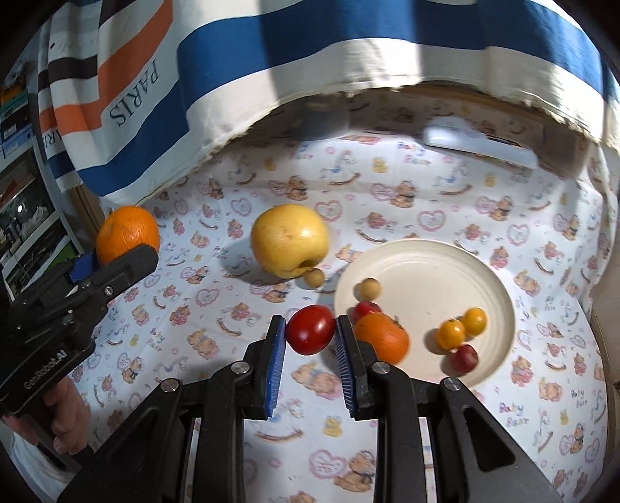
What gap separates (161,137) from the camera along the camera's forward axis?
0.231m

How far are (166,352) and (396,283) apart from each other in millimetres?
277

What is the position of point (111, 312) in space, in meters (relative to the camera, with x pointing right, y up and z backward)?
(-0.324, -0.084, -0.281)

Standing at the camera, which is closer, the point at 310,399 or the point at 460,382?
the point at 460,382

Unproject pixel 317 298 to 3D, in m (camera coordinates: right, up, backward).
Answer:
(0.008, -0.042, -0.265)

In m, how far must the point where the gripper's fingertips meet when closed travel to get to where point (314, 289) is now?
0.147

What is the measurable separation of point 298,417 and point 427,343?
135mm

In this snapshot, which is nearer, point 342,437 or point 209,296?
point 342,437

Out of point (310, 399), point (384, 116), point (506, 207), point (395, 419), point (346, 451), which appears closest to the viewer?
point (395, 419)

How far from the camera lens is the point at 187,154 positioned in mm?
230

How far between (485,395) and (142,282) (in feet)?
1.596

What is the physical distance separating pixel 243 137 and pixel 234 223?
0.138m

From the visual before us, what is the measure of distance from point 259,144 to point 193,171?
0.406 feet

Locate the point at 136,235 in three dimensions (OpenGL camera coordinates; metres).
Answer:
(-0.103, 0.015, -0.114)

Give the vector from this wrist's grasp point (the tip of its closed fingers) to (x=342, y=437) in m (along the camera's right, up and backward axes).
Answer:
(0.025, -0.104, -0.020)

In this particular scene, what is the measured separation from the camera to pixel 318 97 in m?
0.222

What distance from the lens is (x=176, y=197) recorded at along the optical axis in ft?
1.194

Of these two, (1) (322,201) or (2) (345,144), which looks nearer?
(2) (345,144)

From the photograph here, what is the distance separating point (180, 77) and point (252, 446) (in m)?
0.319

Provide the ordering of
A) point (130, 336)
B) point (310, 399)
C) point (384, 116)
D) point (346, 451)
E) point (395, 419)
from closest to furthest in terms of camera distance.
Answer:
1. point (395, 419)
2. point (346, 451)
3. point (310, 399)
4. point (130, 336)
5. point (384, 116)

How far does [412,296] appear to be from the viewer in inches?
9.40

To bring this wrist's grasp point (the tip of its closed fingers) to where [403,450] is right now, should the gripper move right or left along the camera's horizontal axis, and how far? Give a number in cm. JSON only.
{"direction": "right", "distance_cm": 2.2}

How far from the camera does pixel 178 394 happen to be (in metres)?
0.061

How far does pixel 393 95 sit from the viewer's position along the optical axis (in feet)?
0.917

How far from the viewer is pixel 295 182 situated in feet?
0.933

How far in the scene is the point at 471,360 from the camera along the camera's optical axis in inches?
6.06

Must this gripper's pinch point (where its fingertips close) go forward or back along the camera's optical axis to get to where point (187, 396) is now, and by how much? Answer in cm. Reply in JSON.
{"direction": "back", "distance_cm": 6.5}
